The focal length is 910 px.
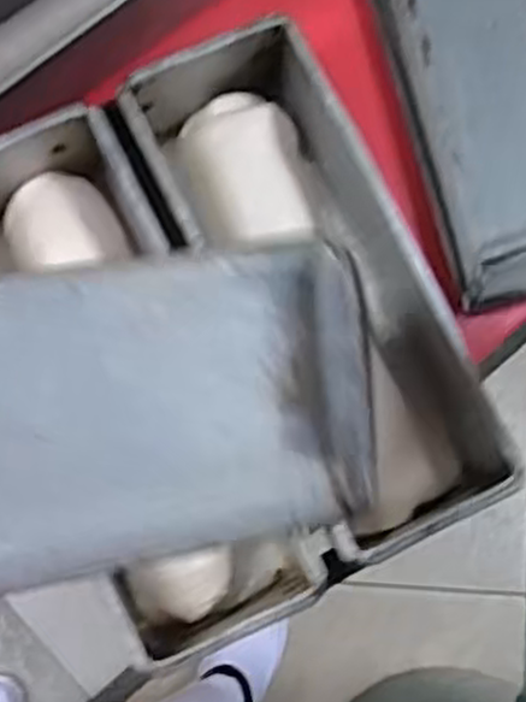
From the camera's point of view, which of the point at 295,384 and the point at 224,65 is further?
the point at 224,65

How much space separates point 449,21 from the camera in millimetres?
733

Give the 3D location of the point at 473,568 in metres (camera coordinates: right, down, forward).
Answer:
(0.310, 0.323, 1.334)

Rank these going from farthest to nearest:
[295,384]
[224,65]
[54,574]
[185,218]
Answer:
[224,65]
[185,218]
[295,384]
[54,574]

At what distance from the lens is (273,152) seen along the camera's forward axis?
67.3 centimetres

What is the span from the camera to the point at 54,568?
1.250ft

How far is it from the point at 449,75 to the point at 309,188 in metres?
0.143

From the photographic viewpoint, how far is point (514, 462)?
0.591m

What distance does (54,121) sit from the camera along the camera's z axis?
612 millimetres

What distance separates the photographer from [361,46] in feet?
2.416

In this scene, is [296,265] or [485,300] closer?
[296,265]

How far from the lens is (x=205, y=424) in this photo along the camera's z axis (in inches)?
16.02

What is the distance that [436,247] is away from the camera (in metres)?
0.706

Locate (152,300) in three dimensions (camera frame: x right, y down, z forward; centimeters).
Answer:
(-4.9, -2.1, 40.0)

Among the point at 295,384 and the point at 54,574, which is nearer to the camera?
the point at 54,574

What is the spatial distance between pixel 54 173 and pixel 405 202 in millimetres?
261

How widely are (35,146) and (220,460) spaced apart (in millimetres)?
334

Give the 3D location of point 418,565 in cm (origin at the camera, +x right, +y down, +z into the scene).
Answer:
(23.1, 32.1, 134.6)

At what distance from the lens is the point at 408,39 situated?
732mm

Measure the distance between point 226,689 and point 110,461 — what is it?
914 millimetres

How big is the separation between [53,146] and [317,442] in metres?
0.337

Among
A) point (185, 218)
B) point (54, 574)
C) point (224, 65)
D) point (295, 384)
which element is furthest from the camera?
point (224, 65)

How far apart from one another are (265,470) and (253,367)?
4.7 cm
